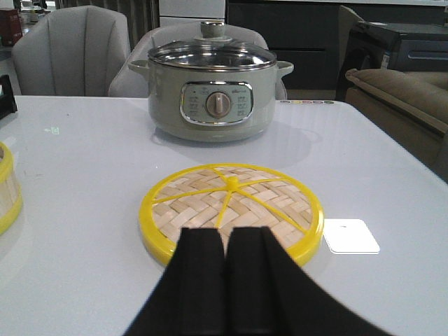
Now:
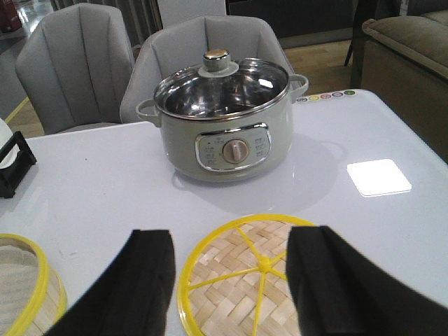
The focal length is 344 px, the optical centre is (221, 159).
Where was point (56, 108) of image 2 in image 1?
hidden
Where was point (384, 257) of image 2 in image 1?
[347, 207]
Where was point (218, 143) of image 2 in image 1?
[202, 93]
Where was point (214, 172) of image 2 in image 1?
[195, 126]
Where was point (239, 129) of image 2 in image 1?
[224, 82]
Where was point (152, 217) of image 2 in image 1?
[125, 159]
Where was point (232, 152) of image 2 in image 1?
[215, 104]
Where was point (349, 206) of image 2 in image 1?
[319, 171]
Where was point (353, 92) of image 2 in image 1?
[333, 103]
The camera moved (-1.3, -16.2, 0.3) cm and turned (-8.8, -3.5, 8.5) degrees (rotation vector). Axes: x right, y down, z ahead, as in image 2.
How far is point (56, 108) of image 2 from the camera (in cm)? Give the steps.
Same point in image 1: hidden, so can't triangulate
Estimated depth ≈ 146.4 cm
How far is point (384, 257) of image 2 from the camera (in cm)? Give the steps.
Same point in image 1: (347, 207)
Lens distortion: small
With the camera's turn undone = (347, 207) rotated by (8.8, 3.5, -8.5) degrees = (373, 134)
Disparity in y = 134 − 257 = -123 px
Pixels from centre = 134 − 159 = -25 px
Depth = (focal length × move down − pixels from centre × move ahead) / disparity = (344 × (-16.2) − (-25) × 0.3) / (-123) = (-5572.8 − (-7.5)) / (-123) = -5565.3 / (-123) = 45.2 cm
